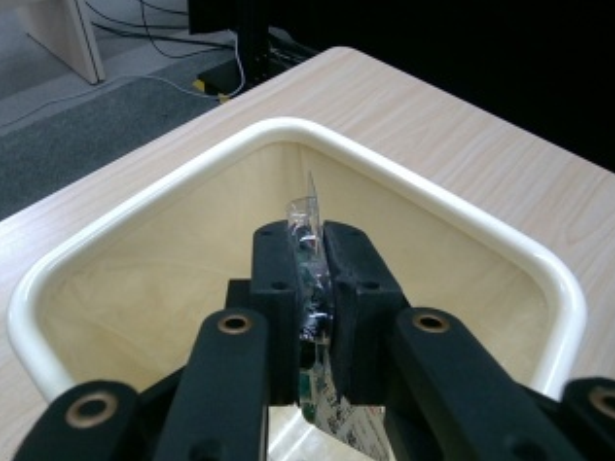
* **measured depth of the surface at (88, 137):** 138.1 centimetres.
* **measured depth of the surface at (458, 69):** 113.2 centimetres.
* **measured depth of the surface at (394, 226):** 20.5 centimetres.
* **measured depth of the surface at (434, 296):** 21.5 centimetres.
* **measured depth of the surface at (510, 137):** 46.3 centimetres.
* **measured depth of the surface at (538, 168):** 43.6 centimetres.
